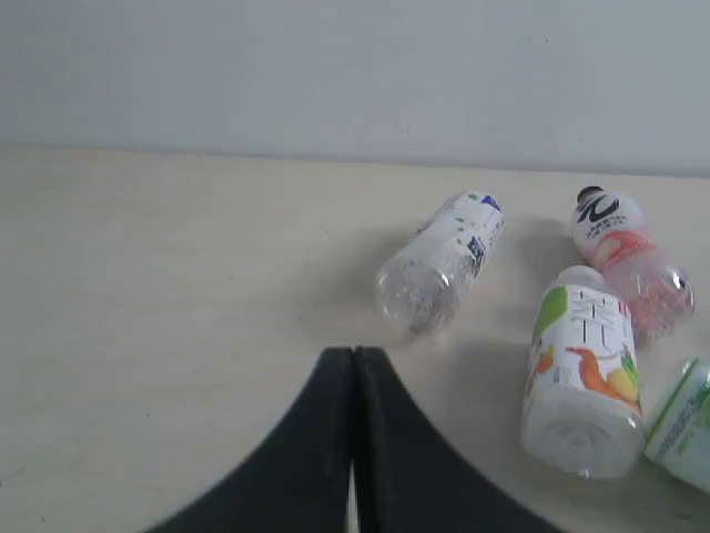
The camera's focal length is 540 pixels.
Question: For a grab at the centre of this view, which way should the robot correct to get the orange-fruit bottle near (582, 368), left or right?
Answer: Right

Question: Would a small pan to the left move the orange-fruit bottle near (582, 368) closer to the edge of the picture?
Answer: Yes

